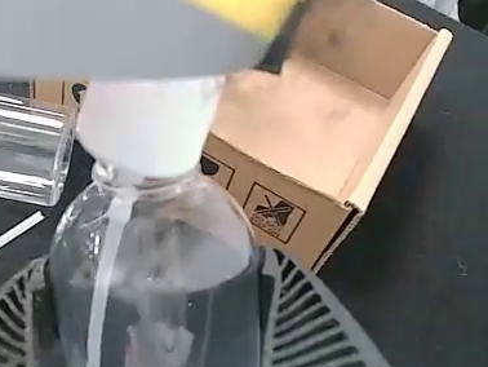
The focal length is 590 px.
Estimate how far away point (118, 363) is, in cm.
11.9
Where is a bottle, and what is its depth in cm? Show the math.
Position in the image: (154, 266)
Opposite edges: (52, 286), (257, 281)
Size in pixels = sqrt((257 - 52)^2 + (286 - 281)^2) = 205 px
Physical size ≈ 4.2 cm
Distance from the camera = focal length * physical size / size in pixels = 590 * 4.2 / 205 = 12.1 cm
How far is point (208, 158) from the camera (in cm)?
23.4
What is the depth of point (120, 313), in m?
0.11
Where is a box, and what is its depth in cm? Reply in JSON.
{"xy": [302, 142], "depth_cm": 30.1}
